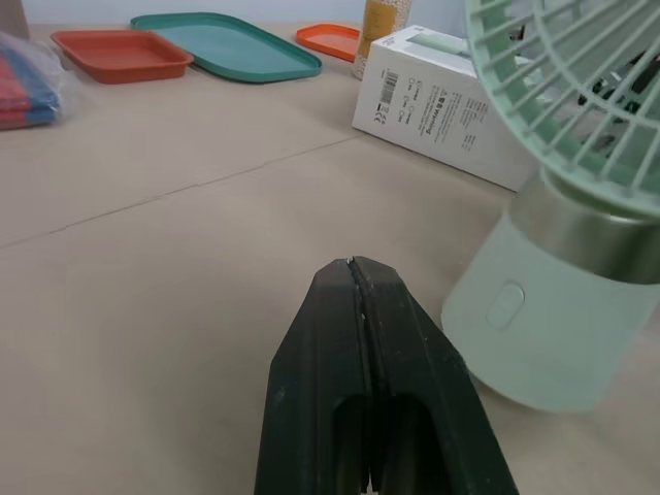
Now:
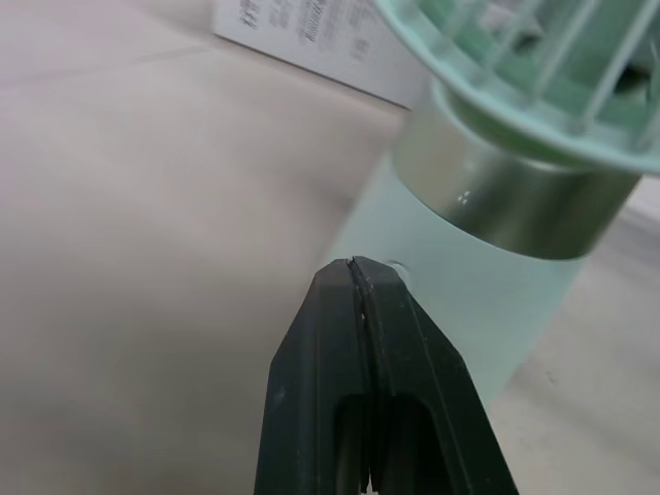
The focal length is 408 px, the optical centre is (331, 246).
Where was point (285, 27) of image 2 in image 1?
[408, 123]
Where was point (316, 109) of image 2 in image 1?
[432, 192]
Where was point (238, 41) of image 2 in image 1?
[371, 133]
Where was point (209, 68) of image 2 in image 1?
[352, 158]
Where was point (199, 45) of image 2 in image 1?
[344, 139]
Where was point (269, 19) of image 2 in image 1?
[396, 117]
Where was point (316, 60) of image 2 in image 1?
[432, 148]
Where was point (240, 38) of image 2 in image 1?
[373, 131]
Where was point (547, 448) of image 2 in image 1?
[600, 466]
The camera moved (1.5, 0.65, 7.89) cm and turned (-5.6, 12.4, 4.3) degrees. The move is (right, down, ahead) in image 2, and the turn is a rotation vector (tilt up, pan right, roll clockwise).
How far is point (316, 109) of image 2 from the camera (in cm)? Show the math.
Same point in image 1: (432, 192)
Lens distortion: small
Without the rotation = (432, 192) rotated by (5.6, -12.4, -4.3) degrees = (337, 149)
Shift in y = 149 - 109 = 40 px
Pixels from centre = 149 - 246 = -97 px
Depth = (focal length · move down - pixels from centre · move ahead) / shift = (408 · 0.65 - (-97) · 7.89) / 40 = (265.2 - (-765.33)) / 40 = 1030.53 / 40 = 25.8 cm
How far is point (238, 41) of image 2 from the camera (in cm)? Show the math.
Same point in image 1: (371, 133)
Lens distortion: small
Without the rotation = (371, 133) rotated by (5.6, -12.4, -4.3) degrees = (272, 89)
Shift in y = 89 - 41 = 48 px
Pixels from centre = 89 - 246 = -157 px
Depth = (focal length · move down - pixels from centre · move ahead) / shift = (408 · 0.65 - (-157) · 7.89) / 48 = (265.2 - (-1238.73)) / 48 = 1503.93 / 48 = 31.3 cm
